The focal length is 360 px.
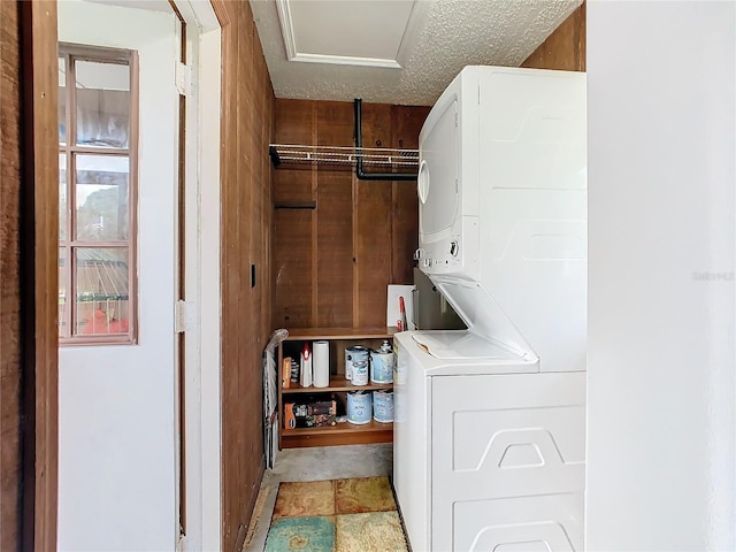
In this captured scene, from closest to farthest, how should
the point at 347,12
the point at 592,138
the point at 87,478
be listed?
the point at 592,138 → the point at 87,478 → the point at 347,12

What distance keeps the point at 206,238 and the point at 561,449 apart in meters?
1.57

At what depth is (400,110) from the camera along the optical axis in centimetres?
274

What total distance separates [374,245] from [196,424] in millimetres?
1785

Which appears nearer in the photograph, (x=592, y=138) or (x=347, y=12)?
(x=592, y=138)

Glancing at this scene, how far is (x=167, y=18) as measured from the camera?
124 centimetres

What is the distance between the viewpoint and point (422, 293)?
2.36 m

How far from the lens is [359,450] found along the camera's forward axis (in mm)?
2447

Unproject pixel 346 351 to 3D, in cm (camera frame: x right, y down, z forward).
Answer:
(-16, 55, 259)

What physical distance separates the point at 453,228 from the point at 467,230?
0.09 meters

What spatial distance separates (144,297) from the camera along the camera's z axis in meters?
1.25

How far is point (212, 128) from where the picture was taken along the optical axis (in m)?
1.30

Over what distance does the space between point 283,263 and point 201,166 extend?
4.69 feet

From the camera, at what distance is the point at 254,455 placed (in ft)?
6.40

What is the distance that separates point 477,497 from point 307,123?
8.34 feet

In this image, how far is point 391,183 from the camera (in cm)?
275

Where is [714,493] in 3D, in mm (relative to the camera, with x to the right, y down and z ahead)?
(361, 227, 369)

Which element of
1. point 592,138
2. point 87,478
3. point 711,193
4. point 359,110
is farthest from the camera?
point 359,110

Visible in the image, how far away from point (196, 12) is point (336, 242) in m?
1.68

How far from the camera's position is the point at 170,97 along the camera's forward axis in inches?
49.2

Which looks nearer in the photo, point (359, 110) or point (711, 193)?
point (711, 193)

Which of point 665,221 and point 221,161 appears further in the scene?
point 221,161

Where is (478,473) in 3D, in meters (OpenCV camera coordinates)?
(0.41, 0.73, 1.32)
